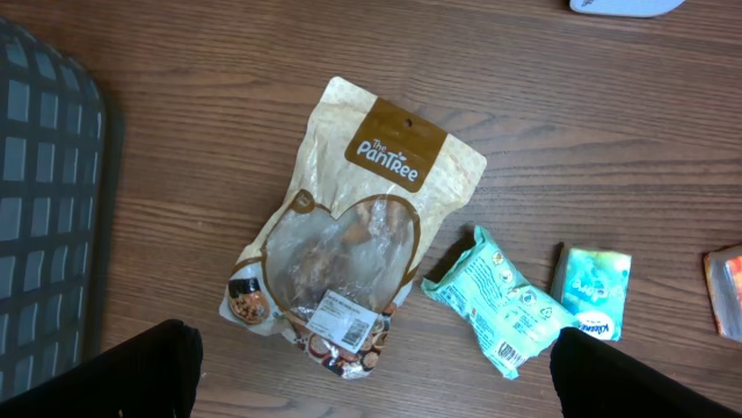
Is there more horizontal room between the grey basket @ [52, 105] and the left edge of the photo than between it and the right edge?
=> No.
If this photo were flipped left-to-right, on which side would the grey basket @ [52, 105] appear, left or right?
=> Right.
